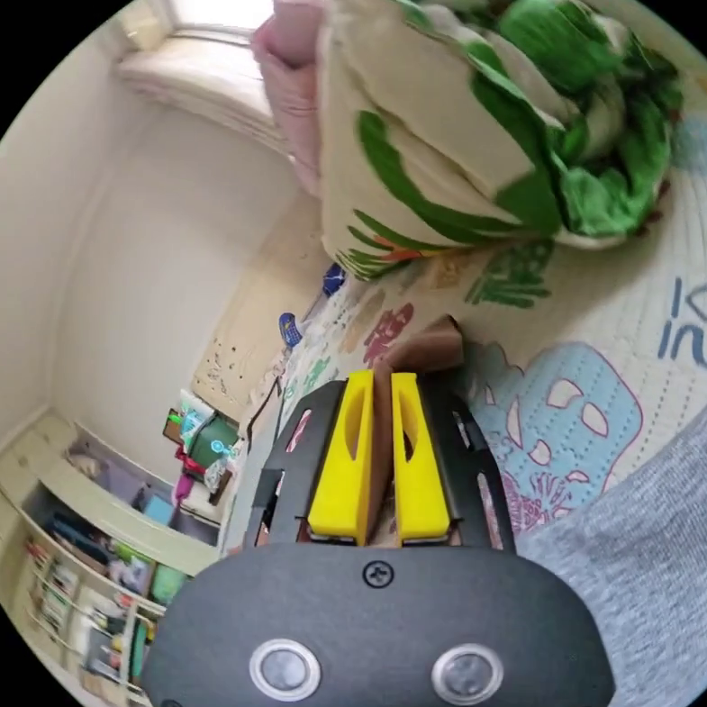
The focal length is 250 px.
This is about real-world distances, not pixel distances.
Distance, the point at [218, 495] to the point at [239, 276]? Round it.
=> About 8 feet
Distance, the point at [268, 215] to the point at [197, 240]? Round it.
=> About 3 feet
Distance, the point at [269, 219] to the point at [322, 257]? Round it.
=> About 2 feet
Please verify whether the lens is less than 19 feet from the point at [218, 495]. (Y/N)
=> Y
For this image, determine the depth of the point at [269, 219]. Round it.
=> About 8 feet
Work out how far the point at [322, 257] is from the camera's viewpoint. Round it.
=> About 8 feet
What distance separates the point at [268, 215] from the camera? Round it.
=> About 8 feet
In this picture, how far from the camera is the point at [197, 240]? Round it.
=> About 8 feet
